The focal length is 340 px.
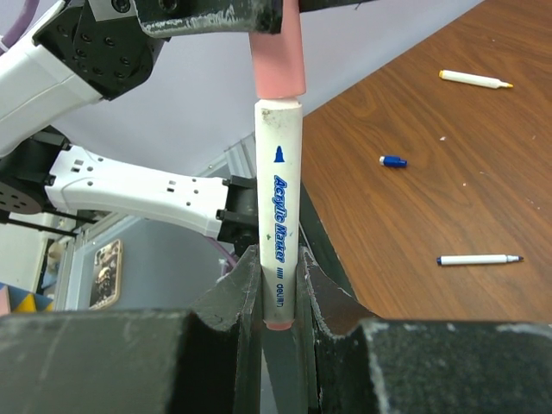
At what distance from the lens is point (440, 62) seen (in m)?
0.574

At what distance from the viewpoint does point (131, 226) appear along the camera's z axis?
2.510 ft

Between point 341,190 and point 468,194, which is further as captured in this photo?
point 341,190

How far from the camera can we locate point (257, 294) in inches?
3.78

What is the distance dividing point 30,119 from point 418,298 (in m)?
0.432

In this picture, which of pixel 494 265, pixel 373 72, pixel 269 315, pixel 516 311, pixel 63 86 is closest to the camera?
pixel 269 315

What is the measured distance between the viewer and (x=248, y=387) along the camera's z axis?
0.067 meters

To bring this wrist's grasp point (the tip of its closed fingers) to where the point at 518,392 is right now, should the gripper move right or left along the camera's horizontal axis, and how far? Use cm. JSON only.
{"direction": "right", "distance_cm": 2.3}

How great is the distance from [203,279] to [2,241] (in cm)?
234.5

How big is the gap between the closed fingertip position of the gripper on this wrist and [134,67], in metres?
0.165

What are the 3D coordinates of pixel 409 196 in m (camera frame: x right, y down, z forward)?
(0.178, -0.023, 0.476)

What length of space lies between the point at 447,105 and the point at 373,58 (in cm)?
20.1

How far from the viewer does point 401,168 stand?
0.505 m

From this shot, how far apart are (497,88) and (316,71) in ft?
1.019

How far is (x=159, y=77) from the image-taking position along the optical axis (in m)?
0.582

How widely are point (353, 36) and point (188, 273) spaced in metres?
0.526

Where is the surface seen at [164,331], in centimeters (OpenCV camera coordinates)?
(-1.2, 1.2, 3.3)

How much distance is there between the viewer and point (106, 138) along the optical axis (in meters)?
0.639

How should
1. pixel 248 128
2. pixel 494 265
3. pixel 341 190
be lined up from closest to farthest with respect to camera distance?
pixel 494 265 < pixel 341 190 < pixel 248 128

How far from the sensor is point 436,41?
601mm

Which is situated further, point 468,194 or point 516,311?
point 468,194

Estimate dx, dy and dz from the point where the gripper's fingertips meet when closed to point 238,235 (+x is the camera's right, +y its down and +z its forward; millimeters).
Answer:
(-53, 11, 265)

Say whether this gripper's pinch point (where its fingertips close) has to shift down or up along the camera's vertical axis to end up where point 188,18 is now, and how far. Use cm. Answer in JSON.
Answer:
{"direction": "up", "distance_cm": 6.7}

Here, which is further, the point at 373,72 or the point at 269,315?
the point at 373,72

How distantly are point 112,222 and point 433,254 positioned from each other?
0.709m

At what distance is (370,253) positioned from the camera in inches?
18.22

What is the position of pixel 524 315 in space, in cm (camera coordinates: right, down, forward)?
(25.0, 10.6, 34.6)
